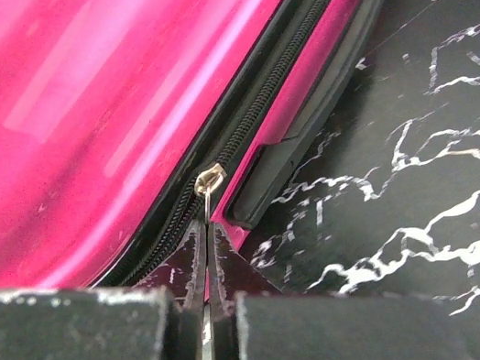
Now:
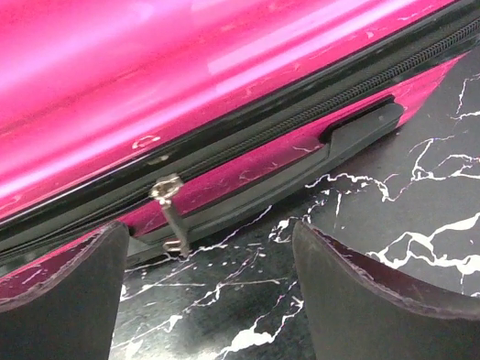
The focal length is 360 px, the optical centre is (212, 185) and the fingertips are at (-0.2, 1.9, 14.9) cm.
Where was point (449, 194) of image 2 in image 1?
[439, 178]
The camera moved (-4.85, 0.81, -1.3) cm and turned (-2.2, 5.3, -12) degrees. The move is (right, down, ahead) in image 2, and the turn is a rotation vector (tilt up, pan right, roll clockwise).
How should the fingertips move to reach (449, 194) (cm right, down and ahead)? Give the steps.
In image 1: (439, 178)
Lens distortion: small
Corrected for the turn = (439, 178) rotated by (2.2, -5.3, 12) degrees = (393, 207)
Shift in x = 393 - 449 = -56 px
Pixels from centre = 393 - 212 = 181 px
Depth = (focal length × move right - pixels from centre × move ahead) / shift = (360 × (-4.85) - 181 × (-1.3)) / (-56) = (-1746 - (-235.3)) / (-56) = -1510.7 / (-56) = 27.0 cm
Right of the camera ≈ 18.0 cm
Down from the camera ≈ 0.7 cm
From the fingertips = (right, down, depth) - fingertips = (18.0, 0.7, 27.0) - (-0.2, 1.9, 14.9) = (18.2, -1.2, 12.1) cm
Would closing now pinch that exact spot? no
